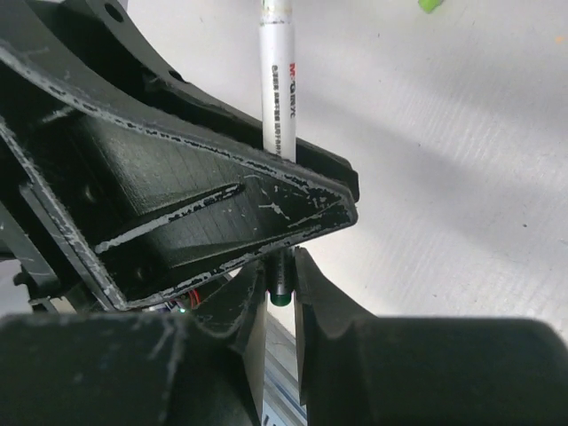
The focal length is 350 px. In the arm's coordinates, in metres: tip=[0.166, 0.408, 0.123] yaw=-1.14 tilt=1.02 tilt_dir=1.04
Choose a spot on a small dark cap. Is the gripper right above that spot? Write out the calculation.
Small dark cap: pixel (280, 293)
Where the gripper would land: (281, 256)
Offset right in the picture ≈ 0.016 m
Offset up in the picture ≈ -0.008 m
Picture right, in the arm's axes = (cos(yaw), sin(yaw)) = (cos(-1.14), sin(-1.14)) = (0.418, -0.909)
Picture up, in the arm's axes = (-sin(yaw), cos(yaw)) = (0.909, 0.418)
Move = offset right × picture right + offset up × picture up = 0.016 × (0.418, -0.909) + (-0.008) × (0.909, 0.418) = (-0.001, -0.018) m
Goal = tip + move = (0.166, 0.408) + (-0.001, -0.018) = (0.165, 0.390) m
Distance to move = √((-0.001)² + (-0.018)²) = 0.018 m
Lined up (within 0.02 m)? 0.018 < 0.02, so yes
